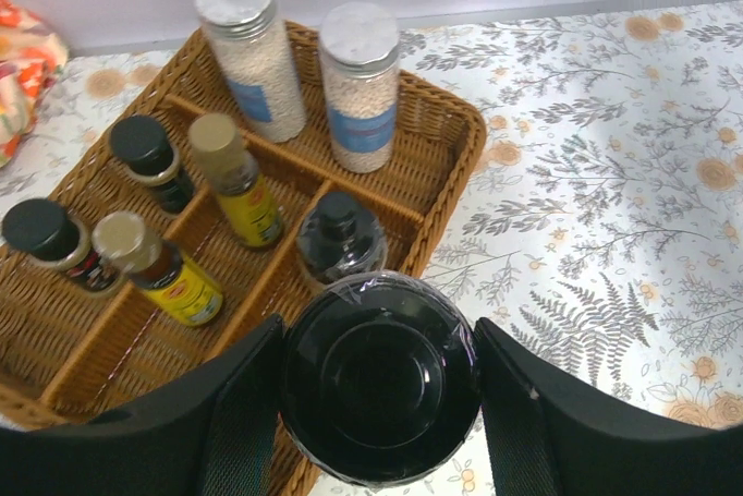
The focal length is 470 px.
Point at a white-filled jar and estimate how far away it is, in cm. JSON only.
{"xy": [360, 35], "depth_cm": 32.1}
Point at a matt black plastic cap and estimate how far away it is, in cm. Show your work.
Position in the image: (39, 229)
Edges: (30, 254), (53, 201)
Size in pixels = sqrt((53 - 30)^2 + (254 - 201)^2) = 58 px
Real size: about 3.8 cm
Depth = focal length * real size / size in pixels = 470 * 3.8 / 58 = 30.8 cm
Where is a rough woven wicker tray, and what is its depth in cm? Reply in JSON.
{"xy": [52, 353], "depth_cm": 38.3}
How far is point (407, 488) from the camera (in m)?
0.368
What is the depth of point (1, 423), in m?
0.373
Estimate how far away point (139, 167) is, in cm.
34.4
